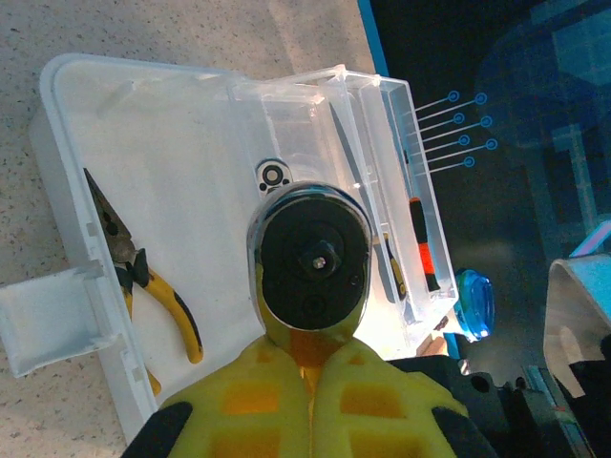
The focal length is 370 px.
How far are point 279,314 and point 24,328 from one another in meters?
0.186

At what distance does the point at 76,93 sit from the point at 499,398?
25.8 centimetres

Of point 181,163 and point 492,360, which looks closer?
point 181,163

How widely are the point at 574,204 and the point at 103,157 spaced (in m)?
0.607

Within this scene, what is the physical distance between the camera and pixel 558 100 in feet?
1.712

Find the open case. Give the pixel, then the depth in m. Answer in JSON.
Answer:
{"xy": [172, 124], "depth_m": 0.310}

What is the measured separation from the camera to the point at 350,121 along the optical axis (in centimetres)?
28.5

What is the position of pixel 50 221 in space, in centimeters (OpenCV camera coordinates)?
(-16.5, -0.4, 23.7)

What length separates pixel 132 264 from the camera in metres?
0.259

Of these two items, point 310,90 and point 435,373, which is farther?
point 310,90

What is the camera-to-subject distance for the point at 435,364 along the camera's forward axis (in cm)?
12.8

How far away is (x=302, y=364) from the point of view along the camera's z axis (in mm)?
79

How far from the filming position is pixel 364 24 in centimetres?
60.1

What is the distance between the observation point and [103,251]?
0.192 metres

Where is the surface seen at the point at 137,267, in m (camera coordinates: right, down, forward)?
(-0.118, 0.028, 0.261)

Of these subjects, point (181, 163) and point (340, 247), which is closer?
point (340, 247)

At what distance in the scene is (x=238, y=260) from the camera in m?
0.343

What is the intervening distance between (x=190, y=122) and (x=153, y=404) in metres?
0.226
